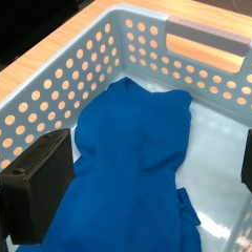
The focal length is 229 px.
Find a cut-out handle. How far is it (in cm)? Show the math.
Pixel: (208, 36)
Endpoints: (166, 23), (248, 48)
Apparent span = sqrt((248 - 166)^2 + (48 - 23)^2) = 86 px
Actual span ≈ 7.8 cm
Depth = focal length * actual span / apparent span = 229 * 7.8 / 86 = 20.8 cm
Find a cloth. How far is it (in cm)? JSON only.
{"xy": [128, 157], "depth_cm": 19.4}
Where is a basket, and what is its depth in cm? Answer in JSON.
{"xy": [73, 85], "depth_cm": 23.3}
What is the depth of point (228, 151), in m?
0.226
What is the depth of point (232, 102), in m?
0.237
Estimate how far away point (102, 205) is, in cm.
17.8
